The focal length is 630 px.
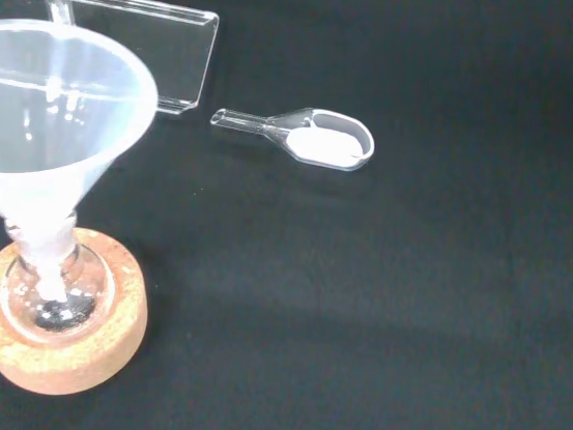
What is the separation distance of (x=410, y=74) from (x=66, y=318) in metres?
0.306

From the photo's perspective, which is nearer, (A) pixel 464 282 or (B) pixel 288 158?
(A) pixel 464 282

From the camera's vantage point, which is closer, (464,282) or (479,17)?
(464,282)

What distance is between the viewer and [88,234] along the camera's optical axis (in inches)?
13.22

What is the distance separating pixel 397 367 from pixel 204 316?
109mm

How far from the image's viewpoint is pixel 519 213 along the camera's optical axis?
414mm

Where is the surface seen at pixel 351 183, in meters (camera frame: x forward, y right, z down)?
(0.411, 0.043, -0.020)

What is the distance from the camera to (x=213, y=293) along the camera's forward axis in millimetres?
355

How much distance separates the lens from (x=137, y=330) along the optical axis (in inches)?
12.75

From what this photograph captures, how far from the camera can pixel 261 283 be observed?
0.362 meters

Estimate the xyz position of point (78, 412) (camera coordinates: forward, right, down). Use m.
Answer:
(0.312, -0.101, 0.096)

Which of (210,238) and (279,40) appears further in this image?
(279,40)

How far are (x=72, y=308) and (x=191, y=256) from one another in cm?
8.4

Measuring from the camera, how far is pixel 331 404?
0.329 metres

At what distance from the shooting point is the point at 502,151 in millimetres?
443

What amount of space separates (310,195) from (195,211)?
0.073m

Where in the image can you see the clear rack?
(148, 44)

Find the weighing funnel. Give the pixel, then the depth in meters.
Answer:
(317, 139), 0.411 meters

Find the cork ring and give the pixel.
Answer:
[62,367]

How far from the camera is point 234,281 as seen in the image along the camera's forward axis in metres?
0.361
